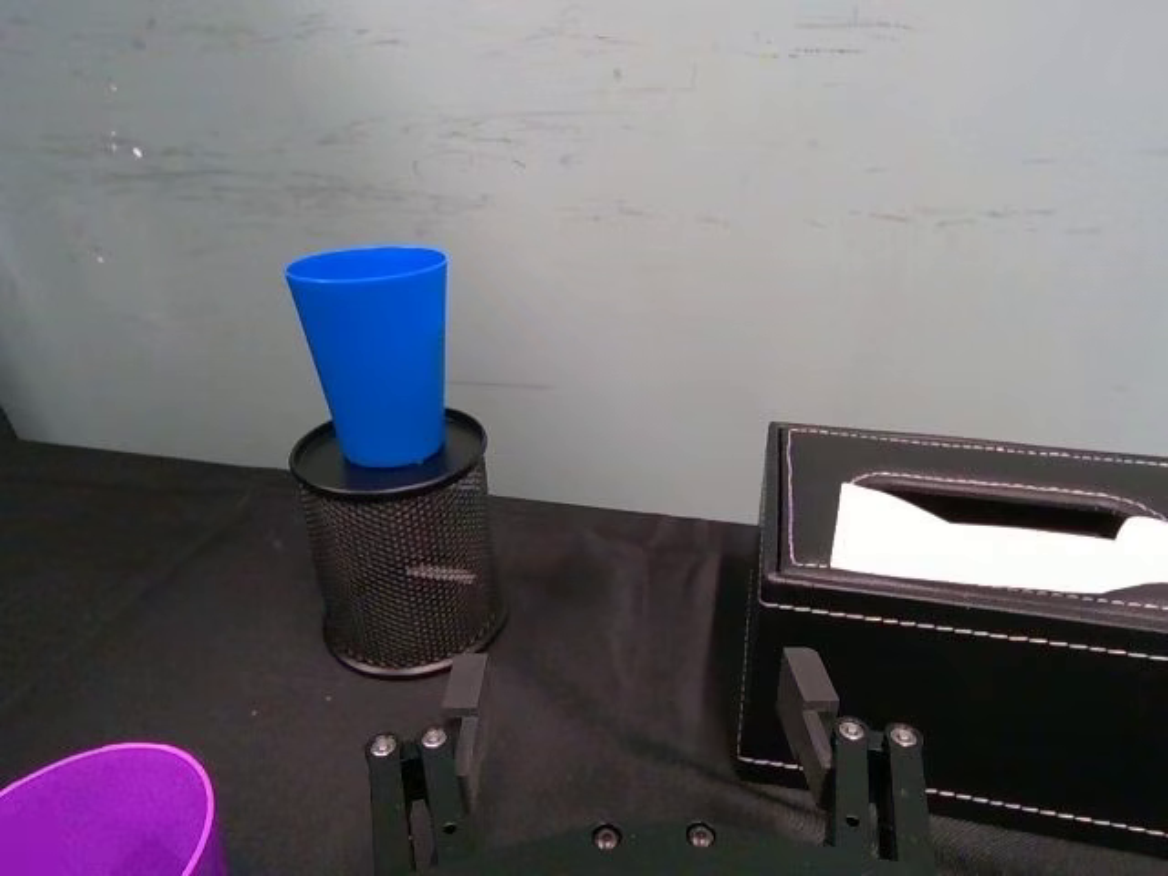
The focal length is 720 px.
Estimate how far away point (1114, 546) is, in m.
0.246
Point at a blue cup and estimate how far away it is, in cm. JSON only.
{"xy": [371, 302], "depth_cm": 26.1}
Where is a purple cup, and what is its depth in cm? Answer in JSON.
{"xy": [115, 811], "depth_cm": 19.2}
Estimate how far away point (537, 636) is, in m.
0.344
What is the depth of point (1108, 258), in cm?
59.9
